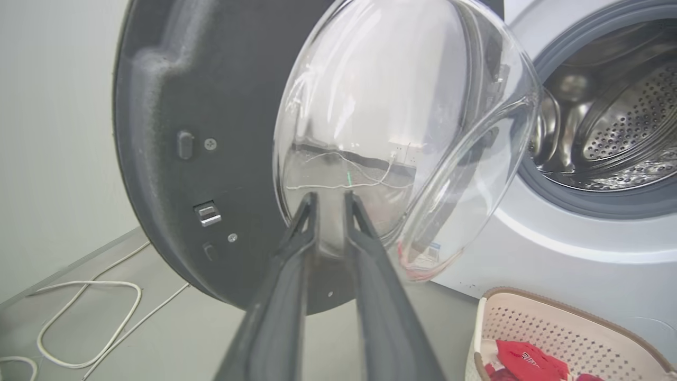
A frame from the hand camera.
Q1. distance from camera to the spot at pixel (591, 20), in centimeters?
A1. About 35.5 cm.

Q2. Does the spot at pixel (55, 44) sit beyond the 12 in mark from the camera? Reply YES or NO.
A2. YES.

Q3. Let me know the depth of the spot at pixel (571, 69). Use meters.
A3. About 0.652 m.

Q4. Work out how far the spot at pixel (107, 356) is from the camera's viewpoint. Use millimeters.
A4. About 549 mm.

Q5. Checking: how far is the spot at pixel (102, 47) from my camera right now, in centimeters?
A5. About 67.8 cm.

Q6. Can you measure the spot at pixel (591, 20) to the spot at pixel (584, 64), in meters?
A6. About 0.392 m.

